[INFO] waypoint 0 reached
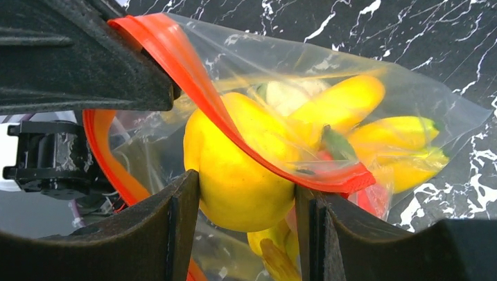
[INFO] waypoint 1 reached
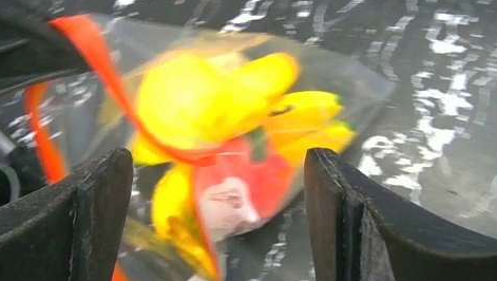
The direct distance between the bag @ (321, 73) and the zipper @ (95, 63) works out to 0.261 m.
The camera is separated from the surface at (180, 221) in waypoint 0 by 0.106 m.
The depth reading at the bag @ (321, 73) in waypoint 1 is 0.439 m.
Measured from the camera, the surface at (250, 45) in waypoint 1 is 0.462 m away.
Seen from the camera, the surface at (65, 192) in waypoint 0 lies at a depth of 0.352 m.
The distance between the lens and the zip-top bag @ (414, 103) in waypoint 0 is 0.318 m.
